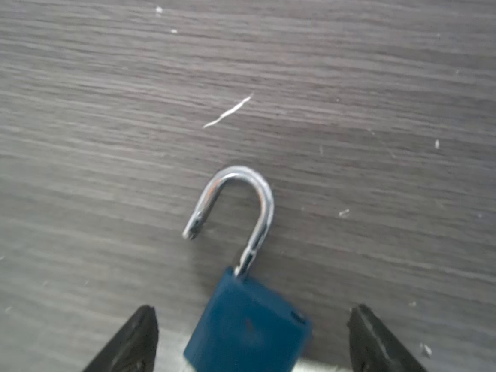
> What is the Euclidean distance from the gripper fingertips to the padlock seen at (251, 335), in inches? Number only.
0.5
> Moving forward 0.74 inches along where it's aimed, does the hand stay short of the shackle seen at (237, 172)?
yes
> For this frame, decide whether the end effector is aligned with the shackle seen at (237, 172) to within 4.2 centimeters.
yes
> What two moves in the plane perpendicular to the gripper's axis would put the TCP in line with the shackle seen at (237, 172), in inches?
left by 0.2, up by 1.1
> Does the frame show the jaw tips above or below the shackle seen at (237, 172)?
below
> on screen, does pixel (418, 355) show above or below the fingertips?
below
